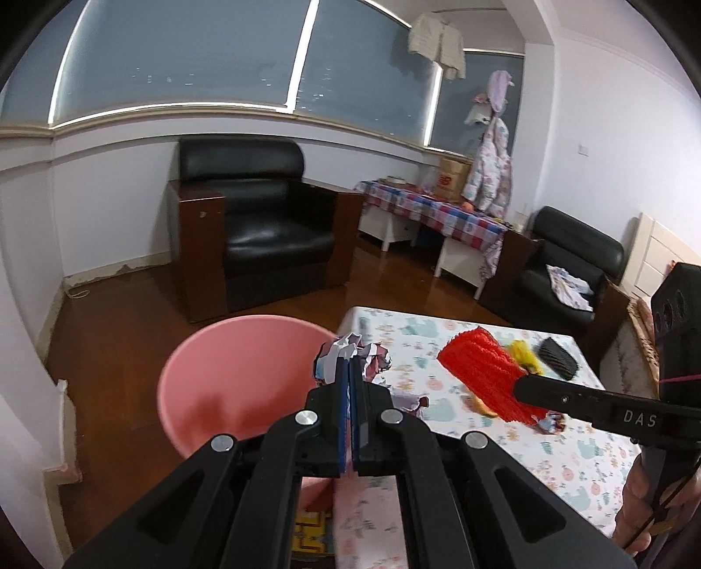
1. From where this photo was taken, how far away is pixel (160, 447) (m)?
0.556
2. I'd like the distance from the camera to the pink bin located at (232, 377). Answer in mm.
334
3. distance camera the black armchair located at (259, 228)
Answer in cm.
119.1
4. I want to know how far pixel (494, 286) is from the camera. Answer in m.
1.548
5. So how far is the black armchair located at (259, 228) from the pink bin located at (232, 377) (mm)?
995
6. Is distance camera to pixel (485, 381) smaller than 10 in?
Yes.
